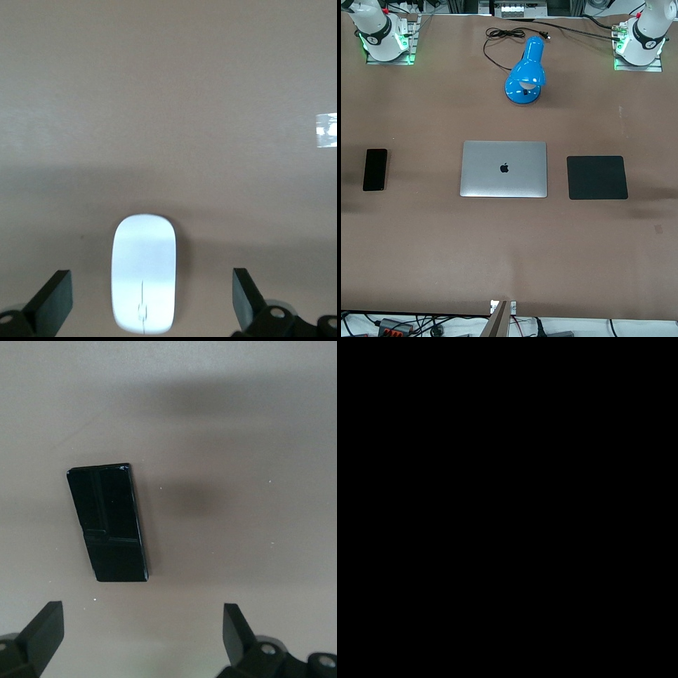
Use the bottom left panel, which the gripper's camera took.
To grasp the phone at (107, 522), the jaws have to slide left.
Along the tool axis, the phone at (107, 522) sits beyond the tool tip by 16.1 cm.
